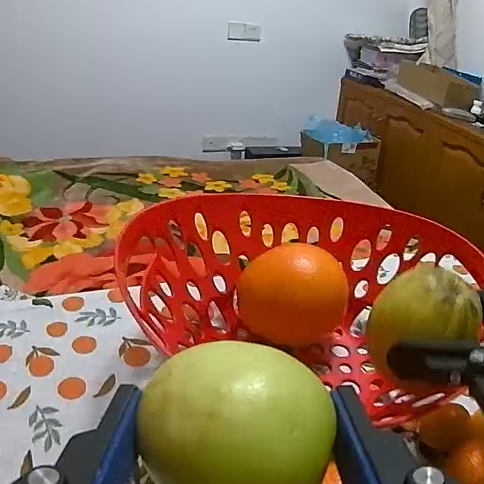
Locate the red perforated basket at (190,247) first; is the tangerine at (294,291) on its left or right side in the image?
Right
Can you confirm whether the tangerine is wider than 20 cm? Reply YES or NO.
NO
